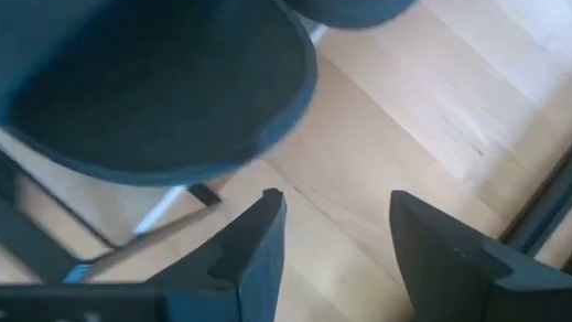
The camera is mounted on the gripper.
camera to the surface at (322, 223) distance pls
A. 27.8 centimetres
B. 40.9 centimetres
A
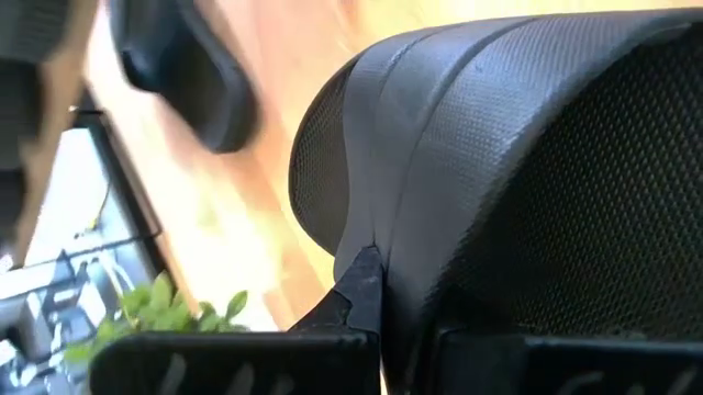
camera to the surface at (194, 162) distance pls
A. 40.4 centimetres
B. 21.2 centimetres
A
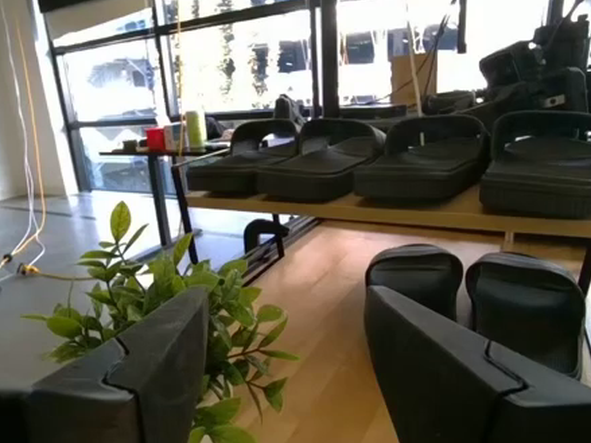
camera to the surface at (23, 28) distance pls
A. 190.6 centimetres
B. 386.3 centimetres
B
